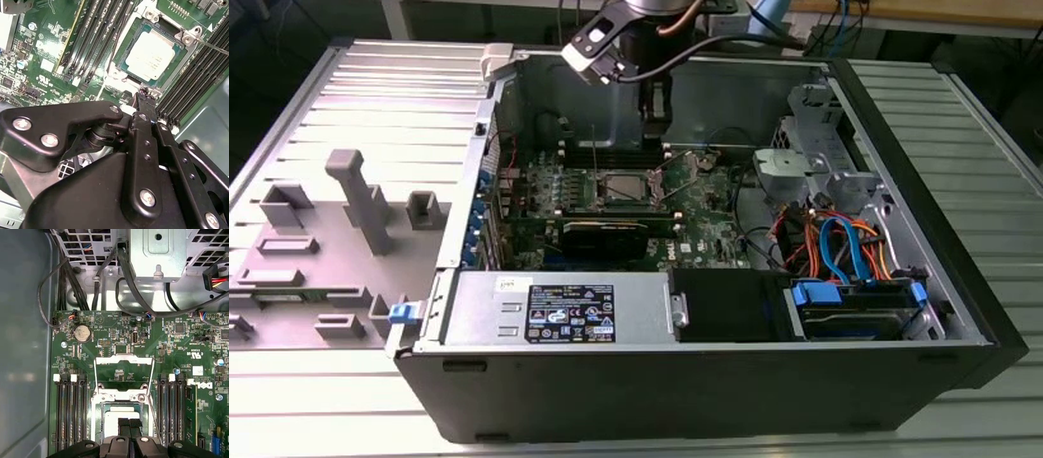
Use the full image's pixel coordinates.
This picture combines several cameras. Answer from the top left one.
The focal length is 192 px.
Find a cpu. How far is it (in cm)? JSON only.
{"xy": [153, 52], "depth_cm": 20.1}
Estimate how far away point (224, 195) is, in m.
0.10
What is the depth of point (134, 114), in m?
0.13
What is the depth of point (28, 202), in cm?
6.1
